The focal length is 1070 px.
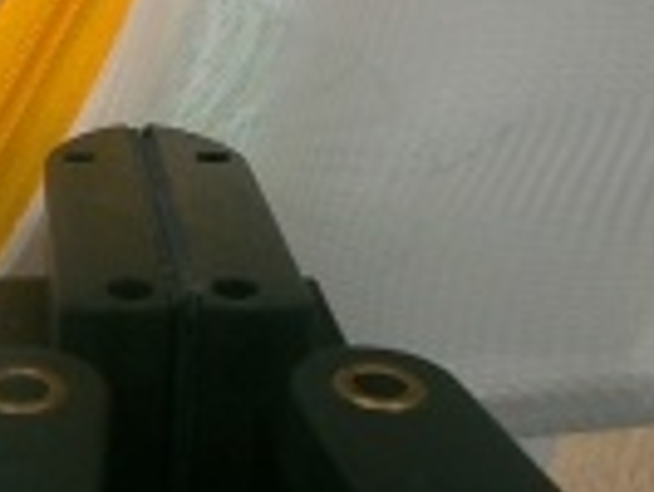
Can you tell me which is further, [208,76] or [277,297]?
[208,76]

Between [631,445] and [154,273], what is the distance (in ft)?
0.150

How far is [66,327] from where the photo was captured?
0.077m

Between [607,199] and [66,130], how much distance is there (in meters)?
0.054

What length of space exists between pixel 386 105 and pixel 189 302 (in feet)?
0.143

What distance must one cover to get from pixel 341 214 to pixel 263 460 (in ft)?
0.103

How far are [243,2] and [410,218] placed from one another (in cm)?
3.9

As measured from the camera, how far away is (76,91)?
0.380ft

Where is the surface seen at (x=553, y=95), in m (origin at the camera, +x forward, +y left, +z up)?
(0.112, -0.021, 0.015)

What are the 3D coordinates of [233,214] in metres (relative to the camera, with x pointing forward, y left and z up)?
(0.092, 0.008, 0.003)

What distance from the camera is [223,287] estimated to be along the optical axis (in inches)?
3.24

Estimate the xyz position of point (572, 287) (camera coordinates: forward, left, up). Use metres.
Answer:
(0.102, -0.021, -0.004)

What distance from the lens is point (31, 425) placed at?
0.068 metres

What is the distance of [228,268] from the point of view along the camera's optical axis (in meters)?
0.084

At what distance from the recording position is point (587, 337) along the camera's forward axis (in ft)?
0.328

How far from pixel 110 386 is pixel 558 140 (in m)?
0.053

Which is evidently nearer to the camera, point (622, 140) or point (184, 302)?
point (184, 302)

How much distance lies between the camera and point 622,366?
0.323 ft

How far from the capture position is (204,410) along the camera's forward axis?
0.264 ft

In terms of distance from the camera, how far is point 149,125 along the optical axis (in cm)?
11.5

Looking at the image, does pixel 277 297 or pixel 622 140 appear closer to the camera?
pixel 277 297
